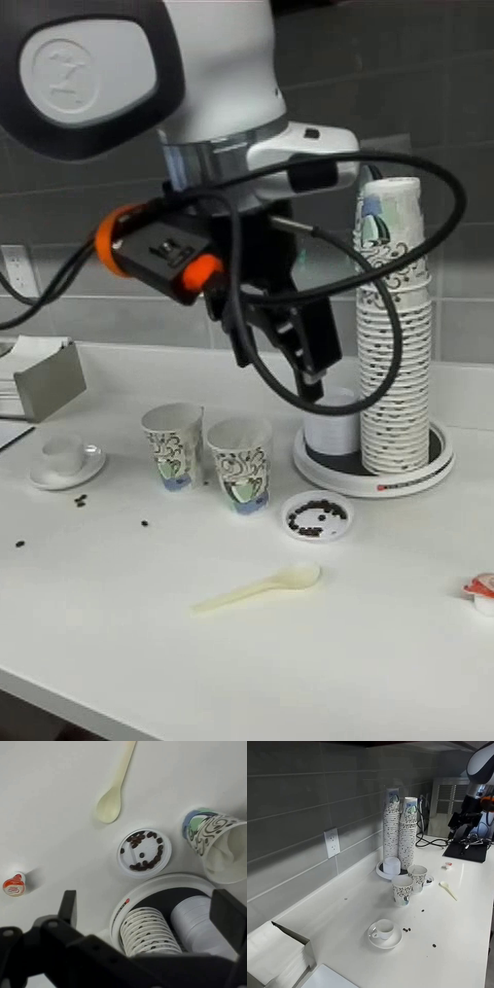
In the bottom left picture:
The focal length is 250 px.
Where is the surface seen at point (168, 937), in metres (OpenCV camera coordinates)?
(0.072, 0.117, 0.412)

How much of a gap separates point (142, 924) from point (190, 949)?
0.287 ft

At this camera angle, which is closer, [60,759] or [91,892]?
[60,759]

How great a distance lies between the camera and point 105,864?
16.83 inches

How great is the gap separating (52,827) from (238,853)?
0.27 m

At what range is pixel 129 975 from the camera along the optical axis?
0.248ft

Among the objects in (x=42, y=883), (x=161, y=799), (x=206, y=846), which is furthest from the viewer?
(x=42, y=883)

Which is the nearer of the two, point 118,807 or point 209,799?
point 118,807

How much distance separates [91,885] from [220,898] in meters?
0.31

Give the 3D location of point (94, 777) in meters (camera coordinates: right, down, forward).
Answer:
(-0.041, -0.123, 0.353)

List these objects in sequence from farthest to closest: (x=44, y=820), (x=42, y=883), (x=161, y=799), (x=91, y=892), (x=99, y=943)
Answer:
(x=91, y=892) → (x=42, y=883) → (x=161, y=799) → (x=44, y=820) → (x=99, y=943)

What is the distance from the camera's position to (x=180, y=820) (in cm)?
41.7

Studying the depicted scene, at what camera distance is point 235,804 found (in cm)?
42.6

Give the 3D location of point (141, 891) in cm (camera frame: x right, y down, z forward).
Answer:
(3.1, 4.7, 44.6)

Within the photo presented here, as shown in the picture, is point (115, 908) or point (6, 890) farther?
point (115, 908)

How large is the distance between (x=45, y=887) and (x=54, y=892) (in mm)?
19

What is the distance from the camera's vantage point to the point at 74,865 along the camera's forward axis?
415 mm

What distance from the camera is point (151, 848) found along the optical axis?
1.411 ft

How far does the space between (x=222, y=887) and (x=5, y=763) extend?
42.8 centimetres

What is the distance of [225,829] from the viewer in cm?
31.6

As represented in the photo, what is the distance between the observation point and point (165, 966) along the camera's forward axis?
9.2 cm

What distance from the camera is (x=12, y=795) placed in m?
0.34

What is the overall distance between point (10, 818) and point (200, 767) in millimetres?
287
